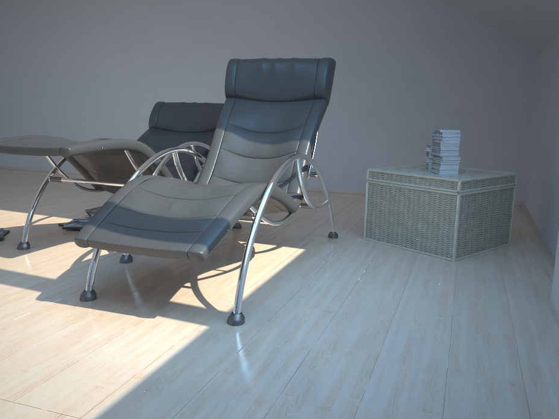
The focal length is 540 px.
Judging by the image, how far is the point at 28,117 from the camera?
288 inches

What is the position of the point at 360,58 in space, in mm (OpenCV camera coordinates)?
(859, -1607, 5712)

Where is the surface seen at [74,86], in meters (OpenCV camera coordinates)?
(-2.66, -1.60, 6.98)

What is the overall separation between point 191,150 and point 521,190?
3.63m

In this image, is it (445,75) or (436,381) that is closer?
(436,381)

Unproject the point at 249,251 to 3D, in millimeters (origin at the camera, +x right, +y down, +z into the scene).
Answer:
(-130, 183, 2350)

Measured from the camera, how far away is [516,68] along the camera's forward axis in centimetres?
523

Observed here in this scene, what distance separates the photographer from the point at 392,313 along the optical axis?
2.44 metres

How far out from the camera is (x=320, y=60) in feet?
11.5

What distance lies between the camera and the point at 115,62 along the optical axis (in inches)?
265

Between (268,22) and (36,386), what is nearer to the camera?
(36,386)

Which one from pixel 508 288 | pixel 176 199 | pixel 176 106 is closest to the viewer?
pixel 176 199

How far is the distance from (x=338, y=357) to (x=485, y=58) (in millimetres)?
4303

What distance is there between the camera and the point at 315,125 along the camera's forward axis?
336 centimetres

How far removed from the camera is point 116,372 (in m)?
1.85

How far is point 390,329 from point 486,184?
164 cm

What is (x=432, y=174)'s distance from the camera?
354 cm

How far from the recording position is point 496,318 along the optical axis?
2.40m

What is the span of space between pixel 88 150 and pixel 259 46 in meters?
3.63

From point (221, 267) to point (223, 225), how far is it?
2.97ft

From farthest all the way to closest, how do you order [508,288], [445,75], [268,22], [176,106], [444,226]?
[268,22] > [445,75] > [176,106] > [444,226] > [508,288]

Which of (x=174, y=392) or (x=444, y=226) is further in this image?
(x=444, y=226)

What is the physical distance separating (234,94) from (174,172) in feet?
2.50
